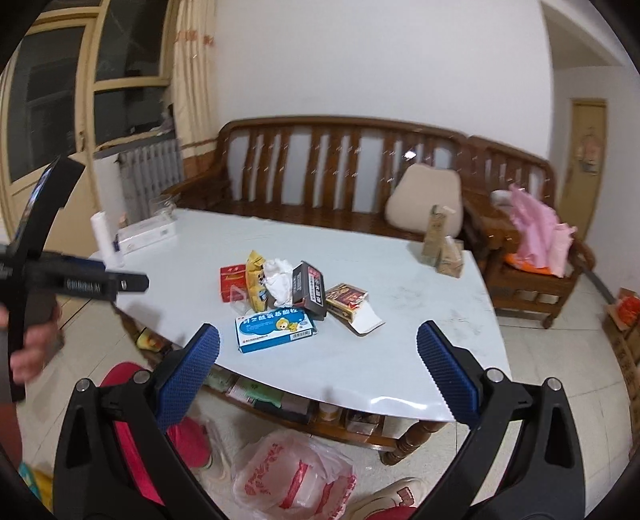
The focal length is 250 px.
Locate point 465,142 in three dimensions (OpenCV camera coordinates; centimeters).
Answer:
(84.9, -67.2, 114.4)

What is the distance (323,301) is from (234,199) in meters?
1.575

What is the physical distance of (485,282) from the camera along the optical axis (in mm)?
916

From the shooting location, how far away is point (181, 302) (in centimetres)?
41.2

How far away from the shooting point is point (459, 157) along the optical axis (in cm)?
115.7

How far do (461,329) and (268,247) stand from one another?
0.463 meters

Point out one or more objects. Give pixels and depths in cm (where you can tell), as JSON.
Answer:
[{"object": "red cigarette pack", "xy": [231, 282], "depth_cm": 43.8}, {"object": "blue medicine box", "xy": [275, 329], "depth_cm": 34.4}, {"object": "dark patterned box", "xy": [345, 301], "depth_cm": 38.4}, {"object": "yellow wrapper", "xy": [256, 280], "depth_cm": 38.0}, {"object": "black box", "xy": [308, 289], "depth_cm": 37.6}, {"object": "white-and-red plastic bag", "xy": [296, 476]}]

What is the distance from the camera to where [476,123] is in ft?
3.725

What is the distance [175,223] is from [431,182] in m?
1.209

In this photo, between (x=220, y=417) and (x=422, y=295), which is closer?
(x=422, y=295)

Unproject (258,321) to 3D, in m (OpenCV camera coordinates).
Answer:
(-0.094, 0.097, 0.357)

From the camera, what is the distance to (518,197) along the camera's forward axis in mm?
899

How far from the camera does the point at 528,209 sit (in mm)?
846

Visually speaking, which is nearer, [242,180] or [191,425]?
[191,425]

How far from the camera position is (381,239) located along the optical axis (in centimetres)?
65.2

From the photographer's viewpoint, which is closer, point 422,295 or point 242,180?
point 422,295

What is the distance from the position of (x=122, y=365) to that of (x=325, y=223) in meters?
1.136

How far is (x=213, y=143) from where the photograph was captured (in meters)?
1.503
